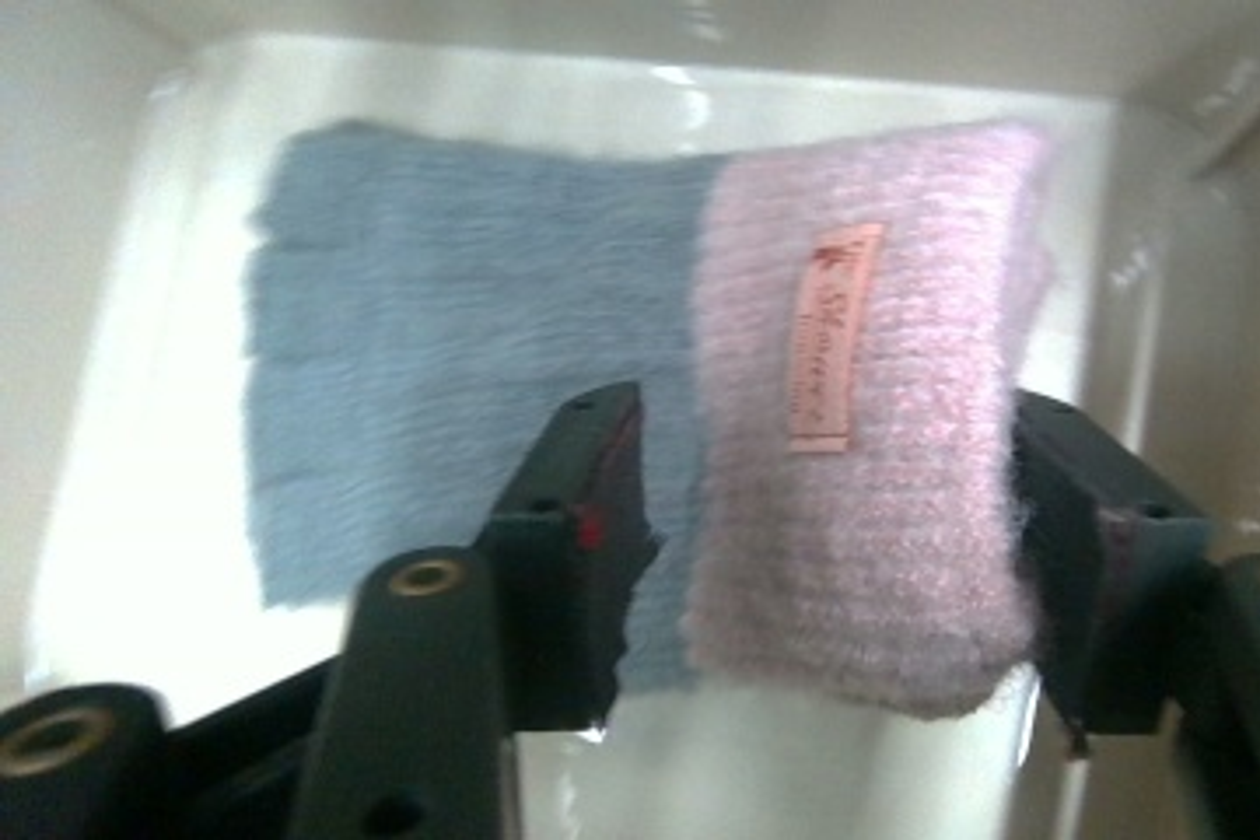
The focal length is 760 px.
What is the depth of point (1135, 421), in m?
0.137
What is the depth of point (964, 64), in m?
0.143
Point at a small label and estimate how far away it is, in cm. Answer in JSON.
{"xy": [827, 344], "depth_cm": 10.9}
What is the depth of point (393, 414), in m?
0.146
